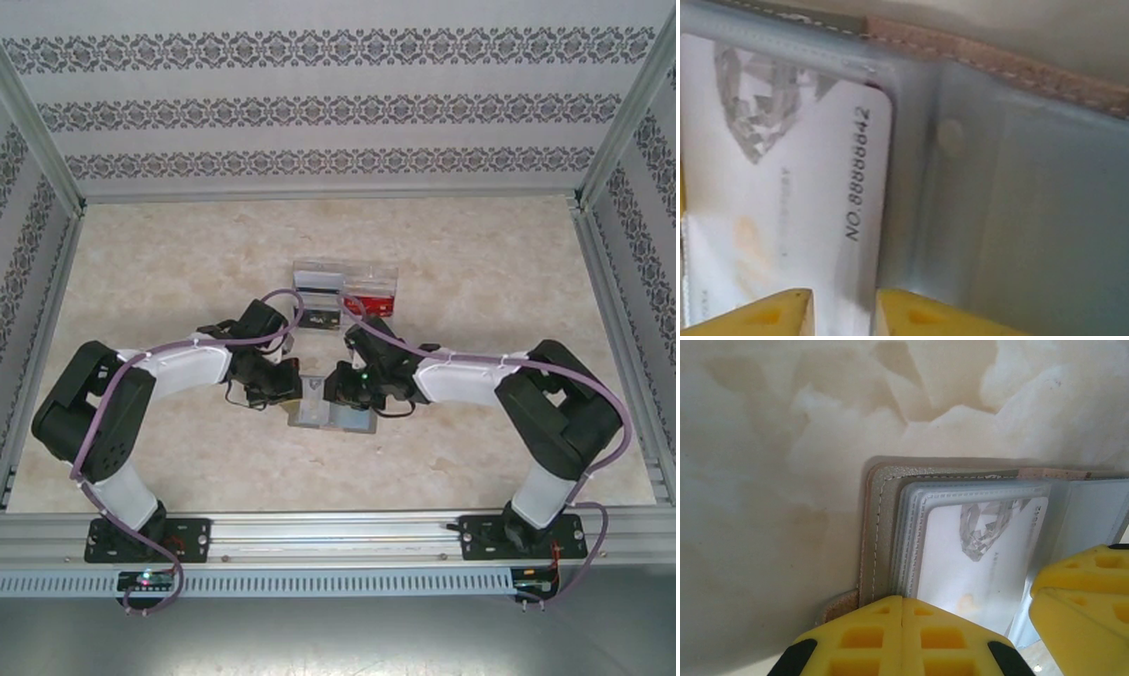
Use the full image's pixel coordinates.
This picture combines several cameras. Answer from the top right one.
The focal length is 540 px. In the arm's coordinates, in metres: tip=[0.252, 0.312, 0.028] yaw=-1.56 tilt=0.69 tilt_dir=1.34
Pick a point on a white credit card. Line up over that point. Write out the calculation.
White credit card: pixel (795, 174)
Spot straight below the gripper: (870, 295)
Offset right in the image ≈ -0.018 m
Offset up in the image ≈ 0.019 m
Image right, in the arm's axes = (cos(yaw), sin(yaw)) = (cos(-1.56), sin(-1.56)) = (0.011, -1.000)
Image up, in the arm's axes = (-sin(yaw), cos(yaw)) = (1.000, 0.011)
Move = offset right × image right + offset up × image up = -0.018 × (0.011, -1.000) + 0.019 × (1.000, 0.011) = (0.019, 0.018) m
Target = tip + move = (0.252, 0.312) + (0.019, 0.018) = (0.271, 0.330) m
Distance to move = √(0.019² + 0.018²) = 0.026 m
Lined up before the move (within 0.02 m)? 0.026 ≥ 0.02, so no
